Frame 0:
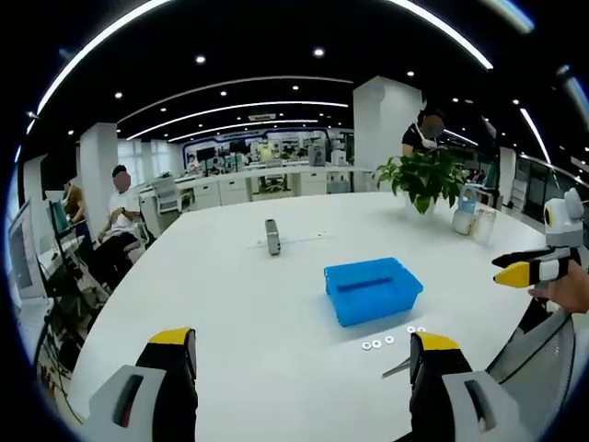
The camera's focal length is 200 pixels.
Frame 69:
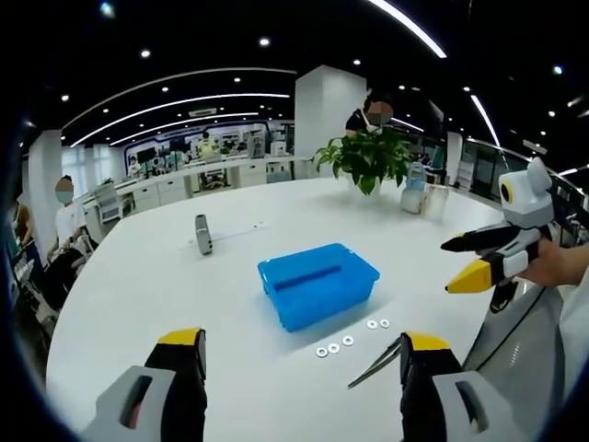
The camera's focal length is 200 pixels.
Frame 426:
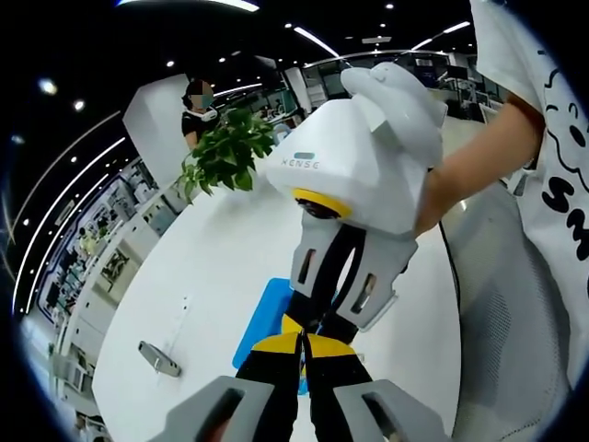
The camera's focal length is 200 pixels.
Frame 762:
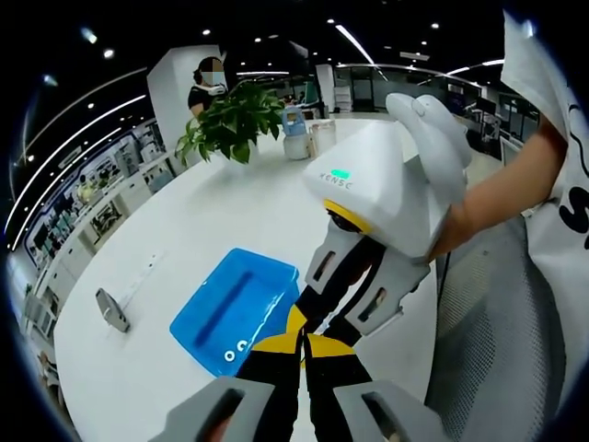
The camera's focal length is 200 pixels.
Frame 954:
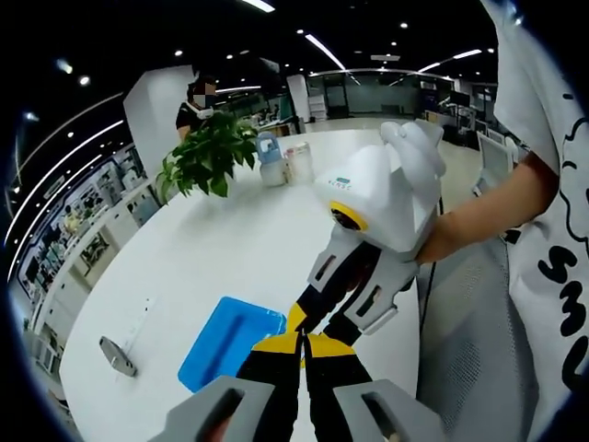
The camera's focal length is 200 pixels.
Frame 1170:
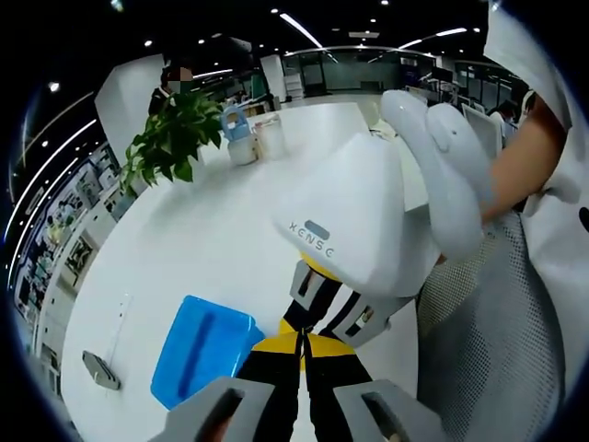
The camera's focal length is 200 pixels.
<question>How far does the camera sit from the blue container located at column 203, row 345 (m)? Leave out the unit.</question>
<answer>0.23</answer>
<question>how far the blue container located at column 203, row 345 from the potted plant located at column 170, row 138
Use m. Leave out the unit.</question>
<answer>0.47</answer>
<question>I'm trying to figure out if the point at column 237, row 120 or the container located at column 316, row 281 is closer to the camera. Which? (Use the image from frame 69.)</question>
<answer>container located at column 316, row 281</answer>
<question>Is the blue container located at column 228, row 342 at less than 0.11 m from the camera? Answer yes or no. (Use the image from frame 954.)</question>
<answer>no</answer>
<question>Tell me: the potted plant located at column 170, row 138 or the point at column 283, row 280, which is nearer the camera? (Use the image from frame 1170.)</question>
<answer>point at column 283, row 280</answer>
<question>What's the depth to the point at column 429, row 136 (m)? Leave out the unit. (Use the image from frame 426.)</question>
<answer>0.05</answer>
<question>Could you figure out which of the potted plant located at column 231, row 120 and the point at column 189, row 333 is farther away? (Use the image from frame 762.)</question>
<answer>potted plant located at column 231, row 120</answer>
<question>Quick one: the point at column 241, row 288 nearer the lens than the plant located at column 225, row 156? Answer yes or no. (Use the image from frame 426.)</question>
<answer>yes</answer>
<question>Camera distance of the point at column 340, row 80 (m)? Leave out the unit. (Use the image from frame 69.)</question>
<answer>2.35</answer>
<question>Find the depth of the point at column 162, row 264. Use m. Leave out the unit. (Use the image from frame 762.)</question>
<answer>0.37</answer>
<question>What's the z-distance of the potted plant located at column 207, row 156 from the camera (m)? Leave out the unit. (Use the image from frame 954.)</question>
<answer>0.46</answer>
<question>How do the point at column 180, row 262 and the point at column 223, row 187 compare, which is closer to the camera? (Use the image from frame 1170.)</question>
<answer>point at column 180, row 262</answer>
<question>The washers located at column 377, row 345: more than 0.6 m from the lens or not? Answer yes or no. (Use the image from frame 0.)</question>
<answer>no</answer>
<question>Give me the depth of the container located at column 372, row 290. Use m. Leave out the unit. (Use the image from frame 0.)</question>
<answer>0.38</answer>
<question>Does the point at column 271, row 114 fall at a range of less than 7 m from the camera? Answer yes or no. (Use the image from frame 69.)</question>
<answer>yes</answer>
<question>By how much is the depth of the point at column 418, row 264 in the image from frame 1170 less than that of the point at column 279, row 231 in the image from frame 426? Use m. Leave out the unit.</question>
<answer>0.45</answer>
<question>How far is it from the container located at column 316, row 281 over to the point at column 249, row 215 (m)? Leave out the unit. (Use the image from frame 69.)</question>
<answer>0.40</answer>
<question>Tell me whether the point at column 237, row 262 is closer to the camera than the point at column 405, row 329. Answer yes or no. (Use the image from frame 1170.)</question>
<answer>no</answer>
